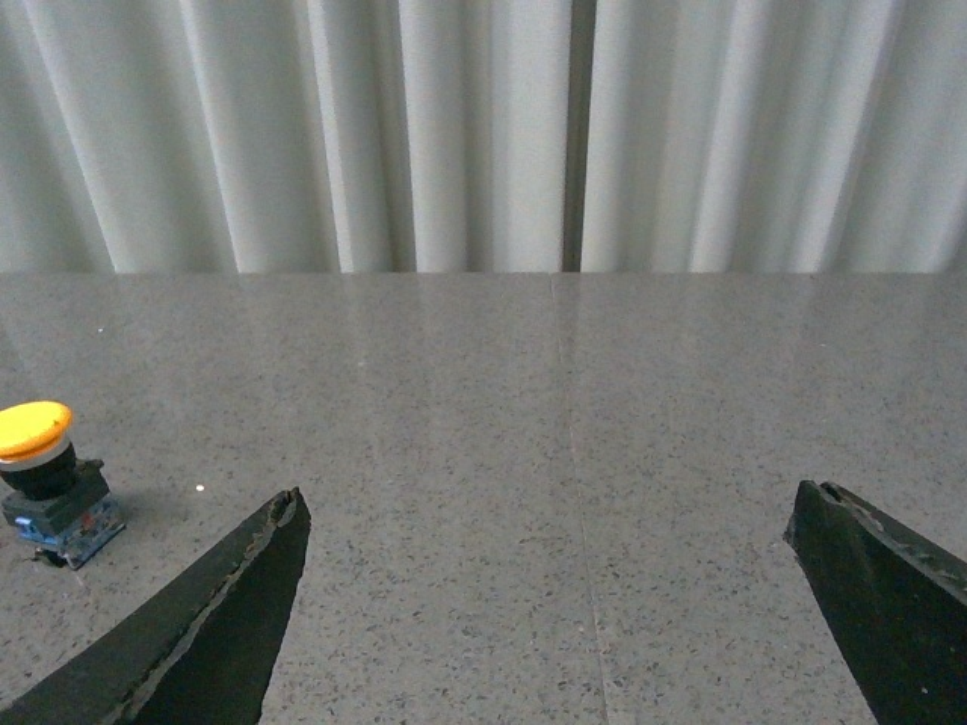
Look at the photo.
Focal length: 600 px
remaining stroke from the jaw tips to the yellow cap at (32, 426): 0.149 meters
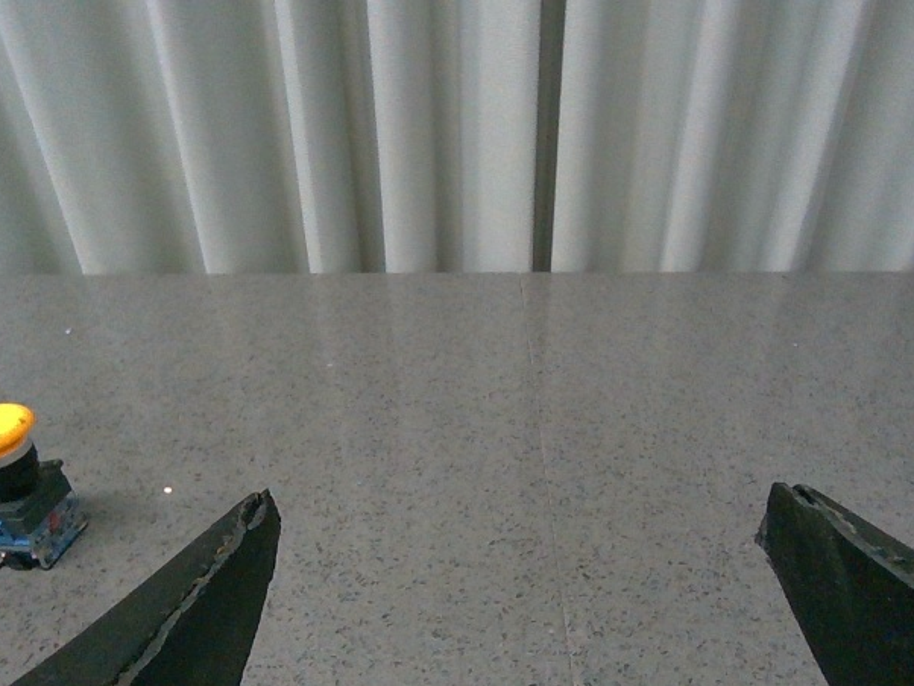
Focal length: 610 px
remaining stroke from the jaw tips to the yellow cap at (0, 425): 0.149 meters
